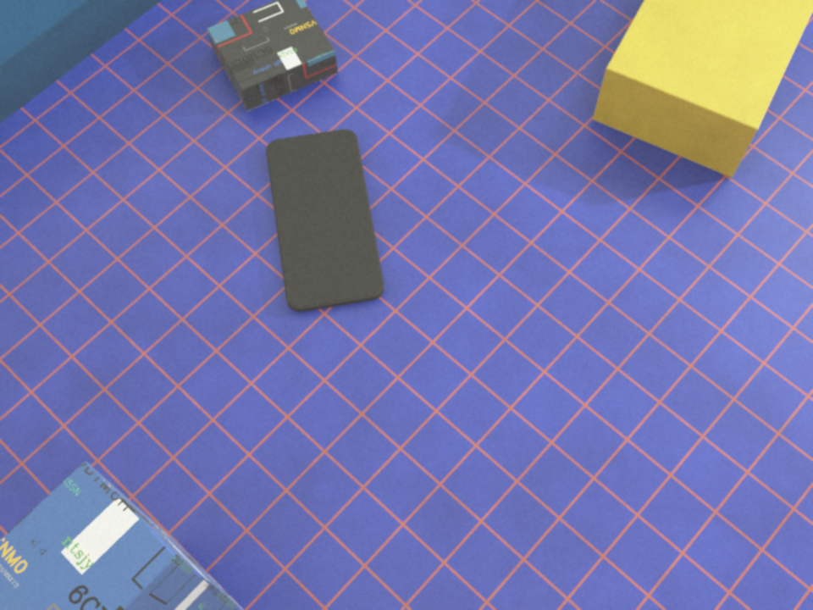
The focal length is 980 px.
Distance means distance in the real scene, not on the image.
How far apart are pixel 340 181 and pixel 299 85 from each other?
102 millimetres

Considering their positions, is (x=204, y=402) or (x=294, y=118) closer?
(x=204, y=402)

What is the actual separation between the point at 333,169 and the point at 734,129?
0.998 ft

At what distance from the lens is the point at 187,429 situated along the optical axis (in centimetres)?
69.2

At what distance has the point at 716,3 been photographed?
0.762m

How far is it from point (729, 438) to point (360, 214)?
315 millimetres

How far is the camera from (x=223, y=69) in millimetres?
821

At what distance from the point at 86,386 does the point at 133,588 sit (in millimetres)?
282

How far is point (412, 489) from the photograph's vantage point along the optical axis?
0.671 meters

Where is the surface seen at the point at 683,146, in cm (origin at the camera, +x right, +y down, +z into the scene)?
(21.7, -12.4, 76.9)

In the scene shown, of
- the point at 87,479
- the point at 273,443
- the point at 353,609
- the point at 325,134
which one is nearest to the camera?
the point at 87,479

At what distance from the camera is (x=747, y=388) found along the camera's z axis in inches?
27.49

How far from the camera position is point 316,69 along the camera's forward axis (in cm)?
80.3

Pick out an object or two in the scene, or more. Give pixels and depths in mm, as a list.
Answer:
- phone (323,221): 751 mm

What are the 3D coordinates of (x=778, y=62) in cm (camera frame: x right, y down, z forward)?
(27.9, -18.2, 73.7)

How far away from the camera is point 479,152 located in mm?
785

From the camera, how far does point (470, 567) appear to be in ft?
2.129

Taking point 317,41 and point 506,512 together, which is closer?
point 506,512
